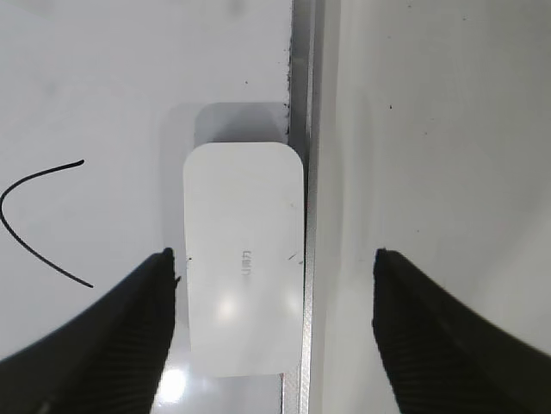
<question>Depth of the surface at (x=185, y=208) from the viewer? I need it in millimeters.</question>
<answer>228mm</answer>
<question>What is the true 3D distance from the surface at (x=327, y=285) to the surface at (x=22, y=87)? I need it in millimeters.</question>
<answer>207mm</answer>
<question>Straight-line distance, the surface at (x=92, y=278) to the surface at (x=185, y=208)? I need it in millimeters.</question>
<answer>76mm</answer>
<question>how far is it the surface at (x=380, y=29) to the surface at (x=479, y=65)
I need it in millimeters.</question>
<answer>63mm</answer>
